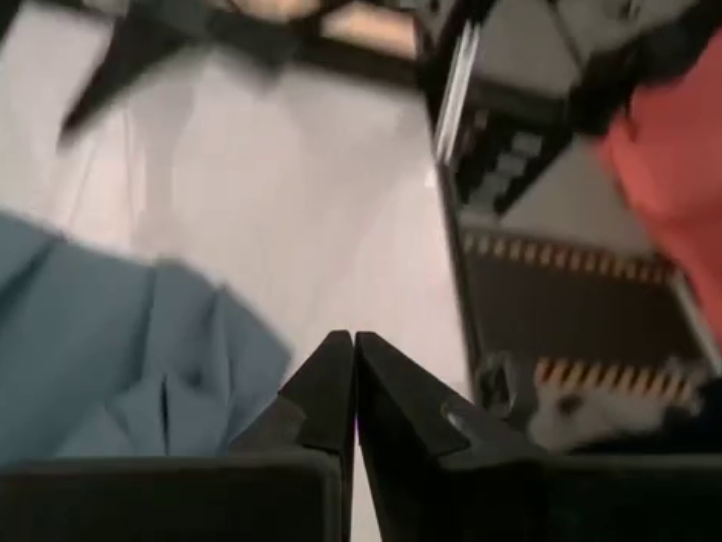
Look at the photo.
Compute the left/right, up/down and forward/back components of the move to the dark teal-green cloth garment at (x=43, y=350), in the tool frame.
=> Left: 19.6 cm; down: 11.7 cm; forward: 21.2 cm.
